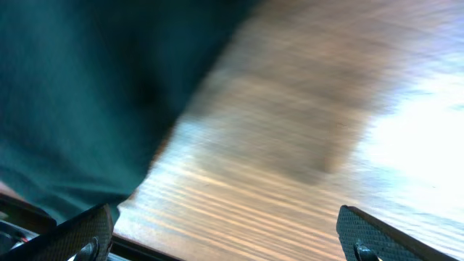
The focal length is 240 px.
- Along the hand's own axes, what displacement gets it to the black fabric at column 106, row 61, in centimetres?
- Left 5.0 centimetres, up 5.7 centimetres, forward 2.6 centimetres.
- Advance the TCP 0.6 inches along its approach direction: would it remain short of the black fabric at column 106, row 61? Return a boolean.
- True
